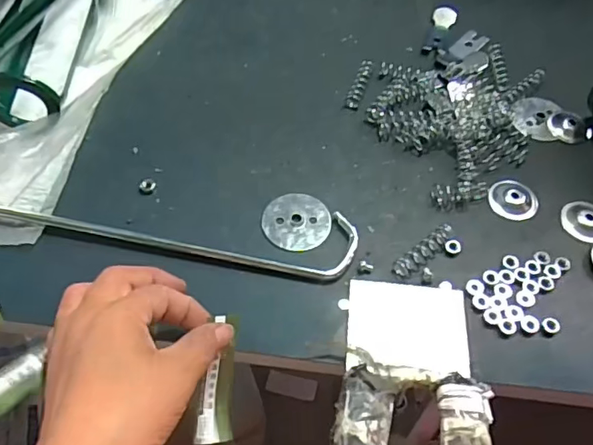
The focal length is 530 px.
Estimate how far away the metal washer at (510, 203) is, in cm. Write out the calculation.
Opposite edges: (487, 200), (538, 200)
True span ≈ 3.6 cm
Span in pixels = 538 - 487 = 51 px
Distance = focal length * true span / span in pixels = 530 * 3.6 / 51 = 37.4 cm
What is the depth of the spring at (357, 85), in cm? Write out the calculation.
Opposite edges: (370, 60), (349, 109)
True span ≈ 4.4 cm
Span in pixels = sqrt((370 - 349)^2 + (109 - 60)^2) = 53 px
Distance = focal length * true span / span in pixels = 530 * 4.4 / 53 = 44.0 cm
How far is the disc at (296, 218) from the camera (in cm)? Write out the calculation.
Opposite edges: (261, 222), (332, 222)
True span ≈ 4.9 cm
Span in pixels = 332 - 261 = 71 px
Distance = focal length * true span / span in pixels = 530 * 4.9 / 71 = 36.6 cm
